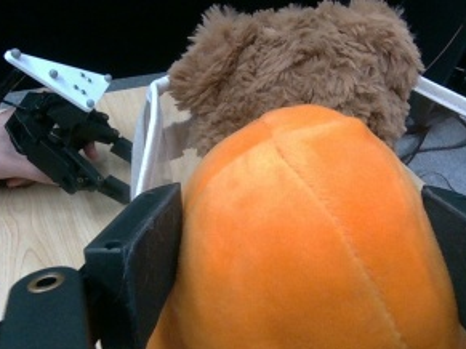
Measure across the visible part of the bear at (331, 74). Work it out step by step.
Real size ≈ 14.1 cm
Edge pixels: (170, 81), (419, 71)
Size in pixels = √((419 - 170)² + (81 - 71)²) = 249 px
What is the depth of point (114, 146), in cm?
40.2
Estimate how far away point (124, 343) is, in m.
0.071
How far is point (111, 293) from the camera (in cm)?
6.8
